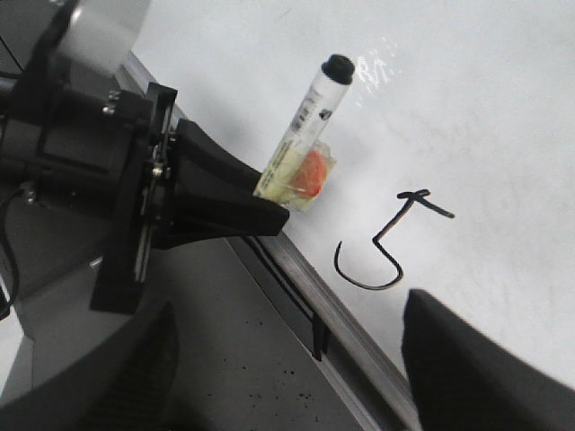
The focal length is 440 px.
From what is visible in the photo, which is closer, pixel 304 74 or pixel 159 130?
pixel 159 130

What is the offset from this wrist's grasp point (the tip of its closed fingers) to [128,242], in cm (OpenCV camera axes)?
(-7.0, -1.6, 7.1)

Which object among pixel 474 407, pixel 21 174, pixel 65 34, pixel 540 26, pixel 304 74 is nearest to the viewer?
pixel 474 407

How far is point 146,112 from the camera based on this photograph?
0.211 meters

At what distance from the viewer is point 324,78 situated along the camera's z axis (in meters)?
0.196

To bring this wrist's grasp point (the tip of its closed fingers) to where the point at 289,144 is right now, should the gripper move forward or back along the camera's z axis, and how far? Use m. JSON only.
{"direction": "forward", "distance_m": 0.100}

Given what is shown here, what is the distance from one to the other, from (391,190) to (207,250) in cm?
110.0

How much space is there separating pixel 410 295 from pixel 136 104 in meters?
0.164

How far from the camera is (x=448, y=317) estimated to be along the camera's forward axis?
9.6 cm

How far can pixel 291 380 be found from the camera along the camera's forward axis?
3.654ft

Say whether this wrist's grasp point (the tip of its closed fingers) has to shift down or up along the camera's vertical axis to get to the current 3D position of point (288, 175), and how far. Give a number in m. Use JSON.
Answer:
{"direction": "up", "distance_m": 0.048}

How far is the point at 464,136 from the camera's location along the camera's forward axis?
0.818 feet

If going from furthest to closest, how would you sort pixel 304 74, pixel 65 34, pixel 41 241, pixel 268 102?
1. pixel 41 241
2. pixel 268 102
3. pixel 304 74
4. pixel 65 34

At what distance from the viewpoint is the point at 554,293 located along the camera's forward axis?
0.223 m

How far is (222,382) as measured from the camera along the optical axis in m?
1.125

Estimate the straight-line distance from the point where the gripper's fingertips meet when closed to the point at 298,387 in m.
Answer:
1.073

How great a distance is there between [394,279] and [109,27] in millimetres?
207

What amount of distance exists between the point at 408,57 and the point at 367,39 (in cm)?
3.3

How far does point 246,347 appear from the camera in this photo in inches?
45.99

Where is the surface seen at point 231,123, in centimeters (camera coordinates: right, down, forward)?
(-5.0, -7.0, 37.1)

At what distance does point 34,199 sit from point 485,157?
23.1cm

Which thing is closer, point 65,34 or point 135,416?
point 135,416

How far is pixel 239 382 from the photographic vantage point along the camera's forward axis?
1.123 metres

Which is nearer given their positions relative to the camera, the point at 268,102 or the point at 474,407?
the point at 474,407

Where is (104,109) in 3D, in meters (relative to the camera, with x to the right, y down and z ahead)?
(-0.087, -0.045, 0.207)

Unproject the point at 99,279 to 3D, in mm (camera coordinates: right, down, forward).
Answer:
(-81, 31, 187)
